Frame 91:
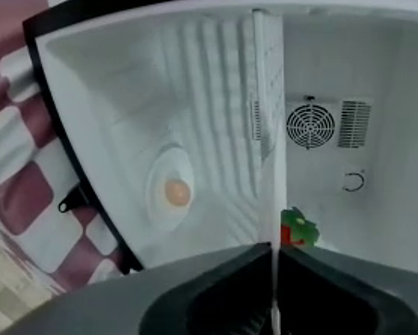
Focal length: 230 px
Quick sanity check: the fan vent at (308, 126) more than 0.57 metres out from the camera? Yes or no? no
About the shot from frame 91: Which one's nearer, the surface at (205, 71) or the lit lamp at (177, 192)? the surface at (205, 71)
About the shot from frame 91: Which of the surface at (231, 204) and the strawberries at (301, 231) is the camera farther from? the surface at (231, 204)
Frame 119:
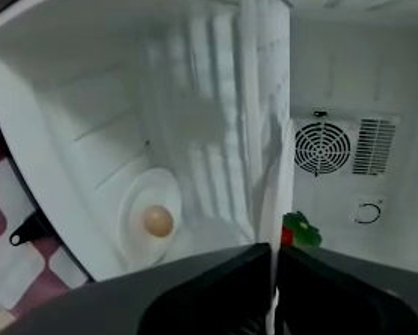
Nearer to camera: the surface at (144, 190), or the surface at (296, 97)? the surface at (296, 97)
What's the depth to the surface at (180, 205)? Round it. approx. 0.42 metres
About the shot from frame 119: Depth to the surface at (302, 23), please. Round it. approx. 0.20 metres
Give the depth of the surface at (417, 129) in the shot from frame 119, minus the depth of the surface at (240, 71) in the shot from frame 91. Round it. -0.14 metres
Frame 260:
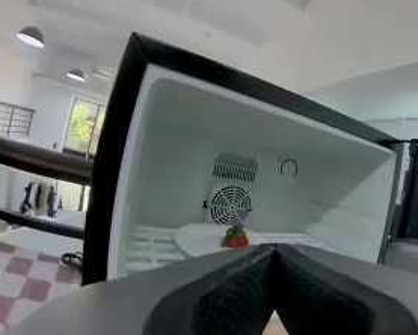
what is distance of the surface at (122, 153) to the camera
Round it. approx. 0.18 metres
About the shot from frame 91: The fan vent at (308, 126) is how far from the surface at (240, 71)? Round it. approx. 0.14 metres
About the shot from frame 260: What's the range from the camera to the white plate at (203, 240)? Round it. approx. 0.36 metres
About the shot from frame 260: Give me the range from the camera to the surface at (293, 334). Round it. approx. 0.09 metres
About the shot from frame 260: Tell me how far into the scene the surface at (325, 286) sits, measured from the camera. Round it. approx. 0.07 metres
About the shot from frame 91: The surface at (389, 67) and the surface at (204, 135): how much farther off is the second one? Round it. approx. 0.20 metres
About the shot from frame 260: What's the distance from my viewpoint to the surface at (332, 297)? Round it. approx. 0.07 metres
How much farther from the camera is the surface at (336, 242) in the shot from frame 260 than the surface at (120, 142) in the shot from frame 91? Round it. 0.06 metres
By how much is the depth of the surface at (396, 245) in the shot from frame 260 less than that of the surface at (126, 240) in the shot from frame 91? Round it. 0.24 metres
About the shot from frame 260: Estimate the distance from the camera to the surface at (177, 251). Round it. approx. 0.32 metres
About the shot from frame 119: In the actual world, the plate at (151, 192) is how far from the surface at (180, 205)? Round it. approx. 0.08 metres
